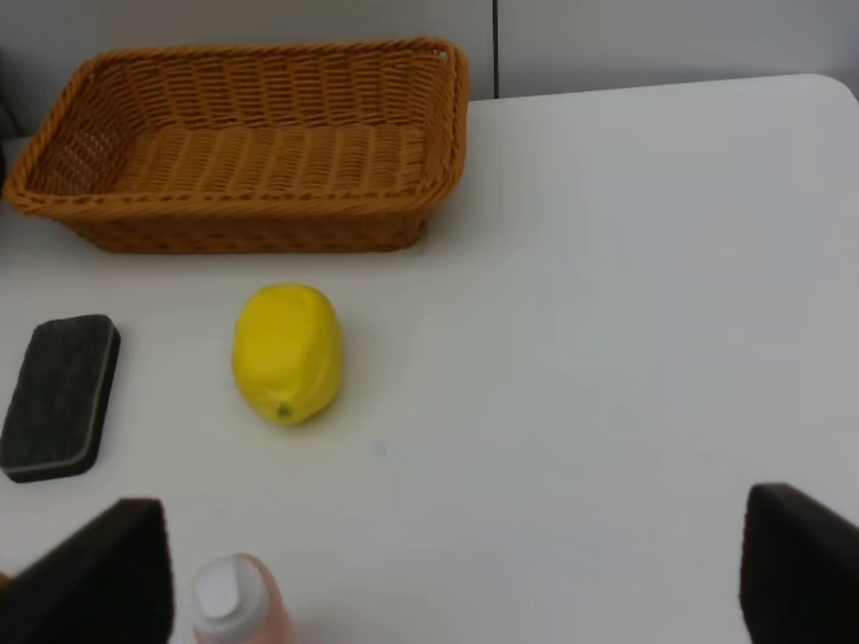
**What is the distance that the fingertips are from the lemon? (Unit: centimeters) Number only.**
31.3

